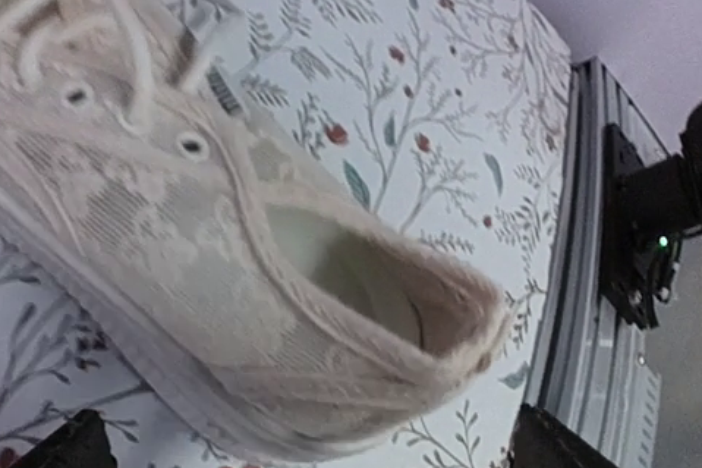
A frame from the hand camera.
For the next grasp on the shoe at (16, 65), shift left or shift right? Left.
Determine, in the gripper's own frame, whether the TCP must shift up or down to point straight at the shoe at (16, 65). Up.
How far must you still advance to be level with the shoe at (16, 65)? Roughly 4.6 centimeters.
